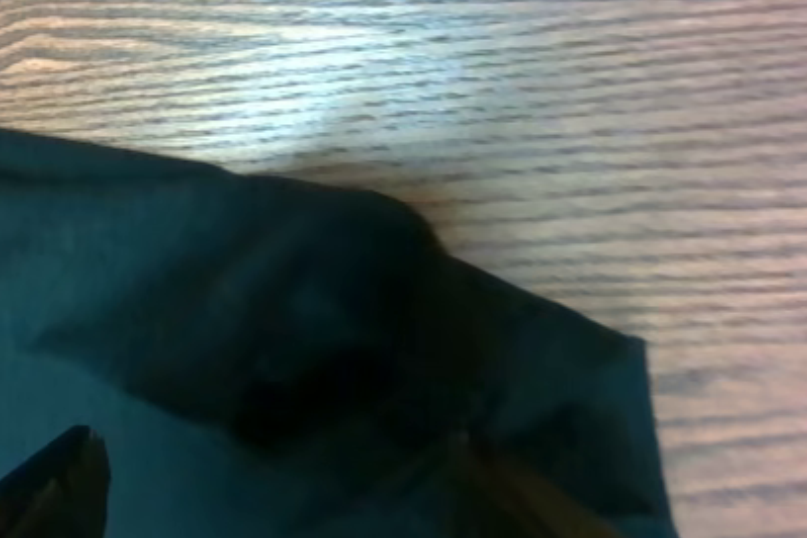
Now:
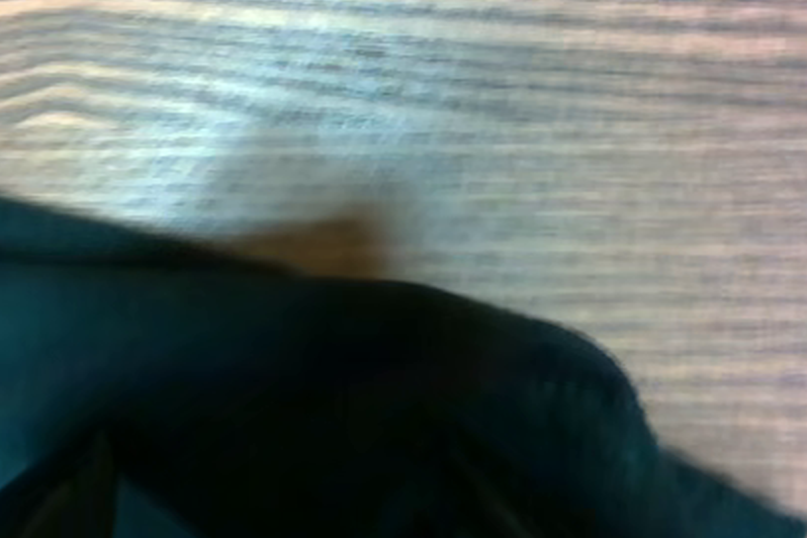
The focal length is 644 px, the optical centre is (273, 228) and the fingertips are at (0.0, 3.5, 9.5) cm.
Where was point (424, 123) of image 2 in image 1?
[319, 40]
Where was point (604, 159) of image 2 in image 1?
[473, 57]
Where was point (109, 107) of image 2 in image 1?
[73, 50]
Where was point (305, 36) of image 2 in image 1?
out of view
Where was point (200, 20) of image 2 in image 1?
out of view
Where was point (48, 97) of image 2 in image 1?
[26, 46]
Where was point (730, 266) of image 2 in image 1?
[586, 141]
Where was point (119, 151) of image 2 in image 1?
[82, 84]
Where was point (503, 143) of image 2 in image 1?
[387, 51]
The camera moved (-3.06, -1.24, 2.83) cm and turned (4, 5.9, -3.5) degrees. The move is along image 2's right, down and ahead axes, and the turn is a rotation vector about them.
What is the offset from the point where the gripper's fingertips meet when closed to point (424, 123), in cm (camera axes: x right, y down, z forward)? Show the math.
Same point in image 1: (319, 40)
Lens distortion: small
Without the rotation = (319, 40) rotated by (-4, -5.9, 3.5) degrees = (262, 89)
Parallax in x = 262 - 424 = -162 px
Pixels from centre = 262 - 273 = -11 px
Depth = (focal length * move right - pixels from centre * move ahead) / parallax = (644 * (-3.06) - (-11) * 2.83) / (-162) = (-1970.64 - (-31.13)) / (-162) = -1939.51 / (-162) = 12.0 cm
Right of the camera = (x - centre x) * depth / focal length = (424 - 273) * 12.0 / 644 = 2.8 cm
Down from the camera = (y - centre y) * depth / focal length = (123 - 228) * 12.0 / 644 = -2.0 cm
Offset = (right, down, depth) - fingertips = (2.8, -2.0, 12.0) - (0.0, 3.5, 9.5) = (2.8, -5.5, 2.5) cm
Is that point where the fingertips would close? no
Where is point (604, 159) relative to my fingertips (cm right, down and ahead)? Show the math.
Same point in image 1: (473, 57)
Lens distortion: small
Without the rotation = (473, 57) rotated by (-4, -5.9, 3.5) degrees = (408, 118)
Parallax in x = 408 - 604 = -196 px
Pixels from centre = 408 - 273 = 135 px
Depth = (focal length * move right - pixels from centre * move ahead) / parallax = (644 * (-3.06) - 135 * 2.83) / (-196) = (-1970.64 - 382.05) / (-196) = -2352.69 / (-196) = 12.0 cm
Right of the camera = (x - centre x) * depth / focal length = (604 - 273) * 12.0 / 644 = 6.2 cm
Down from the camera = (y - centre y) * depth / focal length = (159 - 228) * 12.0 / 644 = -1.3 cm
Offset = (right, down, depth) - fingertips = (6.2, -1.3, 12.0) - (0.0, 3.5, 9.5) = (6.2, -4.8, 2.5) cm
Is that point where the fingertips would close? no
